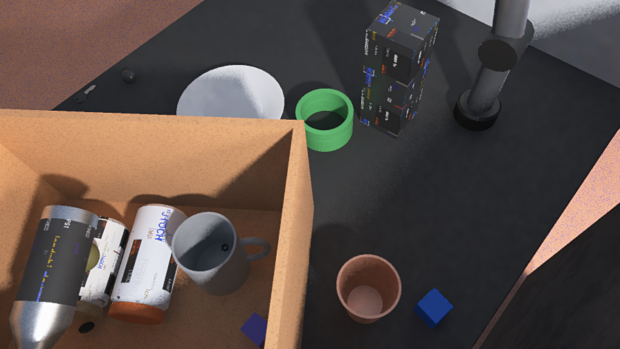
Please tell me the depth of the mug located at column 208, row 253 as seen from the camera. (in inches) Answer: roughly 24.7 inches
Please tell me the depth of the block located at column 255, row 329 as seen from the camera. (in inches) Answer: roughly 21.7 inches
Please tell me the depth of the spot at pixel column 14, row 285 as seen from the camera. (in inches) Answer: roughly 23.2 inches
Please tell me the depth of the box located at column 396, row 66 as seen from the camera. (in inches) Answer: roughly 23.0 inches
Please tell me the depth of the spot at pixel column 539, row 97 as seen from the camera. (in inches) Answer: roughly 29.1 inches
